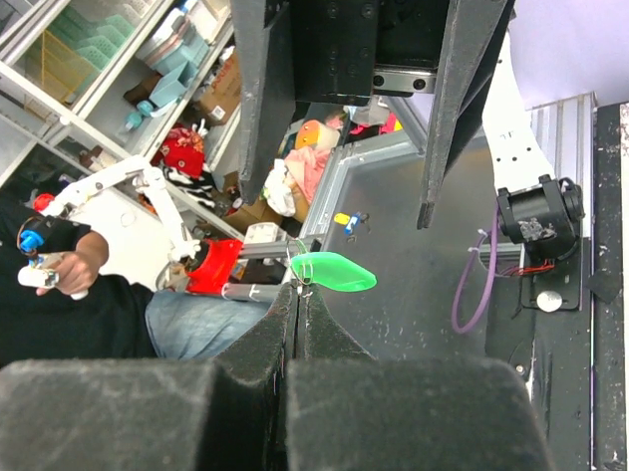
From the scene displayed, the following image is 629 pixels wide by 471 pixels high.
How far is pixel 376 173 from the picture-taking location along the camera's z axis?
0.891 meters

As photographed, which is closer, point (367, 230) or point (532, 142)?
point (532, 142)

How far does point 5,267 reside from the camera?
2.798 ft

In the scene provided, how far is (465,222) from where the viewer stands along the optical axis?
0.670 m

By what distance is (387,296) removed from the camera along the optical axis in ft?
2.269

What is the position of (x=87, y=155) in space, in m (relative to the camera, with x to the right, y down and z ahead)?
(-1.134, -0.398, 1.952)

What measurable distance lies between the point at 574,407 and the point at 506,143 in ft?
1.044

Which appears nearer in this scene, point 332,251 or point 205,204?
point 332,251

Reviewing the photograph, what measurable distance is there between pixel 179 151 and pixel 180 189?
7.23 inches

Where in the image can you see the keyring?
[301, 271]

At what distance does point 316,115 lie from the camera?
8.315 ft

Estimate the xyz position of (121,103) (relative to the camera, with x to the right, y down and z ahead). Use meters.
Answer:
(-1.058, -0.725, 2.140)

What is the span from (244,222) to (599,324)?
6.127 ft

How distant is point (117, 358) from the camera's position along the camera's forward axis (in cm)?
96.0

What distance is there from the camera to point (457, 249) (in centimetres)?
65.2

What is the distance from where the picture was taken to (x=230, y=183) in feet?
6.980

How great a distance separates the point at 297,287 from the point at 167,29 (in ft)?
7.179

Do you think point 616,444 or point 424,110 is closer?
point 616,444
